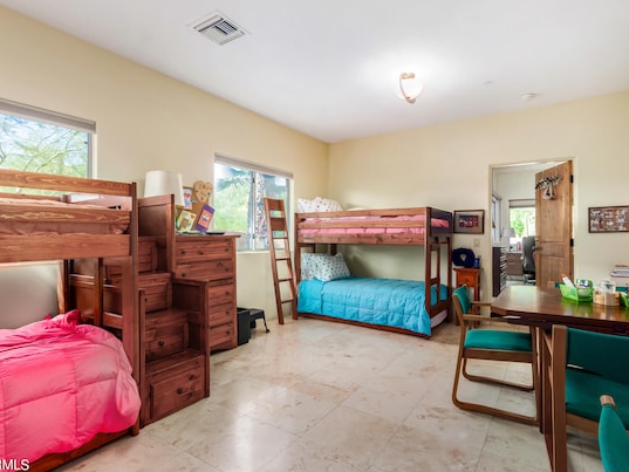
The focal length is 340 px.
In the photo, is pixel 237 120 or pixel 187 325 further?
pixel 237 120

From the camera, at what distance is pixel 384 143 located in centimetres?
538

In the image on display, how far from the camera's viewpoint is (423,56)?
3.03m

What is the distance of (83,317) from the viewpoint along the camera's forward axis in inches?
98.7

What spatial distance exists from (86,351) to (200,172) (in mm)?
2308

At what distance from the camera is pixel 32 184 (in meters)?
1.75

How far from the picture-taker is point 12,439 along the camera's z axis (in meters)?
1.60

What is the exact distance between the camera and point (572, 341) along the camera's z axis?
4.48ft

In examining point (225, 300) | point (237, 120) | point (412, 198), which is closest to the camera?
point (225, 300)

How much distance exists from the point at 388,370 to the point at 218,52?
3173 mm

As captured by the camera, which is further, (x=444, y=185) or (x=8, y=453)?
(x=444, y=185)

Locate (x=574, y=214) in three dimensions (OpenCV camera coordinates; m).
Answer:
(3.12, -0.25, 4.04)

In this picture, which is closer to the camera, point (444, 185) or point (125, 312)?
point (125, 312)

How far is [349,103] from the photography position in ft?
13.5

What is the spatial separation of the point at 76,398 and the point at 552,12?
3873mm

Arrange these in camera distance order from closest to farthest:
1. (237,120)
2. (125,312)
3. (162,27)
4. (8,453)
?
(8,453), (125,312), (162,27), (237,120)

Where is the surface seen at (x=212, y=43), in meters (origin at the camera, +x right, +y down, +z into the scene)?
(-0.85, -1.60, 2.88)

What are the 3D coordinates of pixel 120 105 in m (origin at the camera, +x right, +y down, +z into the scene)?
(-1.74, -1.16, 3.10)

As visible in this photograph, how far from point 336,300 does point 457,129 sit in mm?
2910

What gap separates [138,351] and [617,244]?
4.79 m

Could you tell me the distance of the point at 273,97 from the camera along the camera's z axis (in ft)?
13.1

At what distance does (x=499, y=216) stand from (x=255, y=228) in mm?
6442

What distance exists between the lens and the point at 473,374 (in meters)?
2.93
